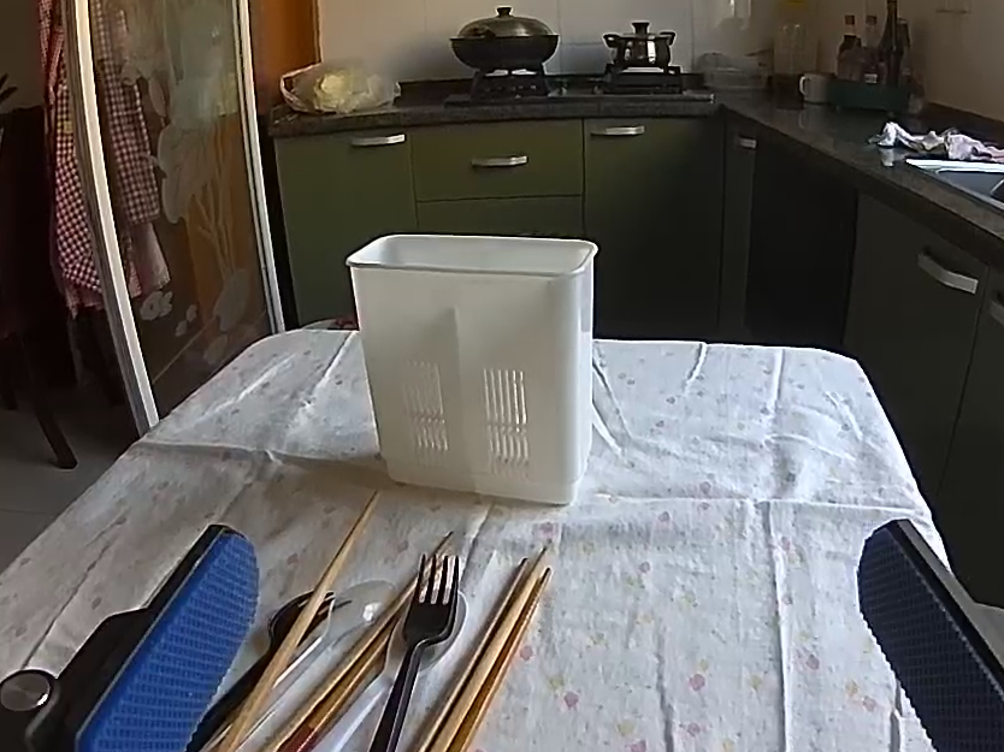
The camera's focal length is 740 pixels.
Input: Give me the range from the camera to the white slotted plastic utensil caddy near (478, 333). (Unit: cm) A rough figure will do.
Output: about 42 cm
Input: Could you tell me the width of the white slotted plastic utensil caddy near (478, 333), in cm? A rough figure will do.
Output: about 14 cm
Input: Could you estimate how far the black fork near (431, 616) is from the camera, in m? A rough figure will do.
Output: about 0.36 m
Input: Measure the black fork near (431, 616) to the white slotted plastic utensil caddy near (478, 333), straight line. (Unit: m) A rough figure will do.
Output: about 0.16 m
